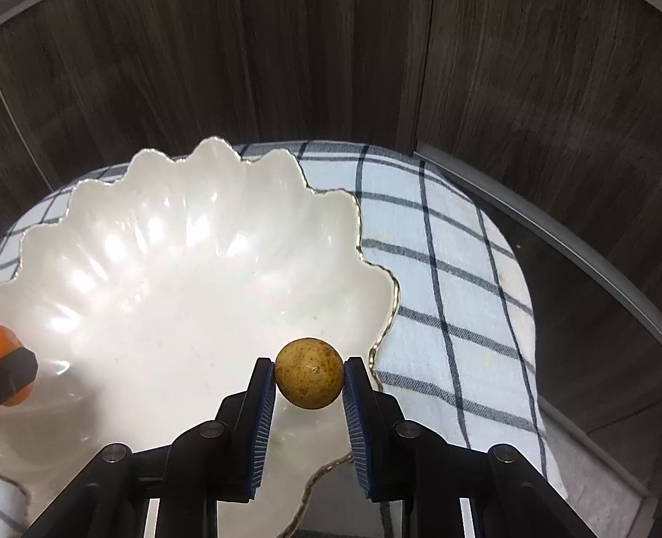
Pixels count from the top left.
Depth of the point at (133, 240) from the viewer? 23.8 cm
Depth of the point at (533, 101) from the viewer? 28.1 cm
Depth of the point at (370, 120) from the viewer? 47.5 cm
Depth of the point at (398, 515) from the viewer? 14.3 cm
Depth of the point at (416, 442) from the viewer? 7.3 cm
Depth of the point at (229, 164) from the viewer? 23.2 cm
